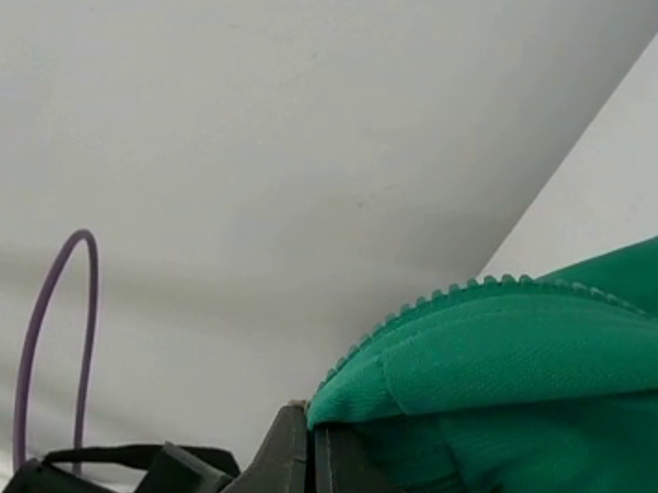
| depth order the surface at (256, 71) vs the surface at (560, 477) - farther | The surface at (256, 71) |
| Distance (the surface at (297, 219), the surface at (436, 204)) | 0.156 m |
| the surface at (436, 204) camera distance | 0.820 m |
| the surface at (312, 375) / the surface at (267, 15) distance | 0.425 m |
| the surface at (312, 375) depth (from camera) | 0.907 m |
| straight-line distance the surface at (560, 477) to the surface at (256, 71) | 0.662 m |
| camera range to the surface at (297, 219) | 0.824 m |
